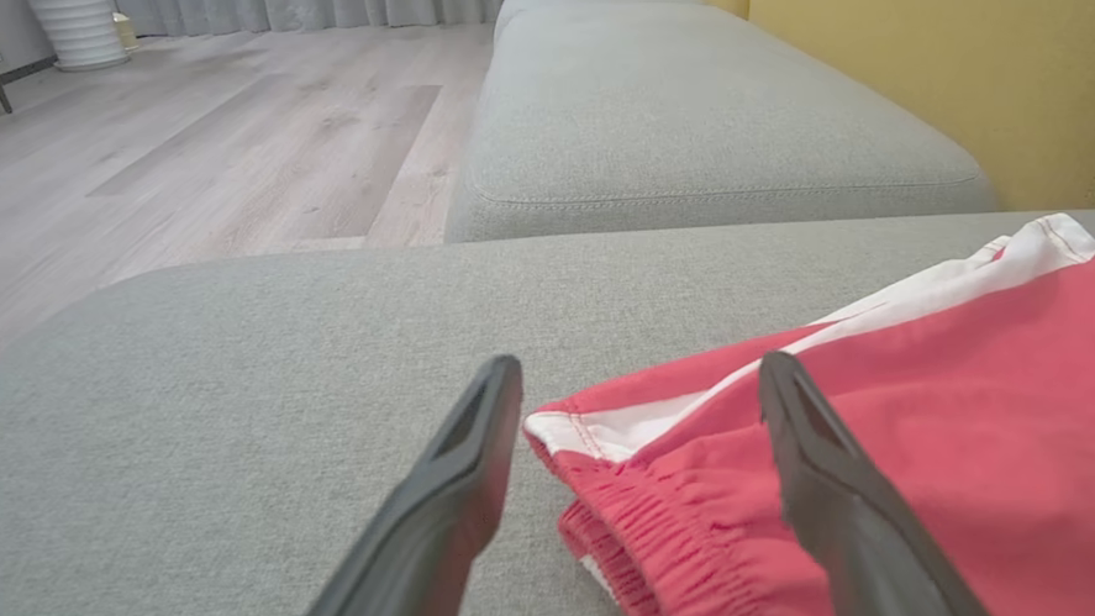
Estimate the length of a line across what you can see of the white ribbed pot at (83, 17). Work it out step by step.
Physical size ≈ 27.2 cm
Edges: (44, 29), (112, 9)
Size in pixels = √((112 - 44)² + (29 - 9)²) = 71 px
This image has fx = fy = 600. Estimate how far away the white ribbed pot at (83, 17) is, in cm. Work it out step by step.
Distance from the camera = focal length × physical size / size in pixels = 600 × 27.2 / 71 = 229.9 cm
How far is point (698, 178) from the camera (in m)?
0.561
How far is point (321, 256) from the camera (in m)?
0.401
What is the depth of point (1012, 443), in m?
0.186
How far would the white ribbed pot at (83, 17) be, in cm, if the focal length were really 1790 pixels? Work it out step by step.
Distance from the camera = focal length × physical size / size in pixels = 1790 × 27.2 / 71 = 685.7 cm
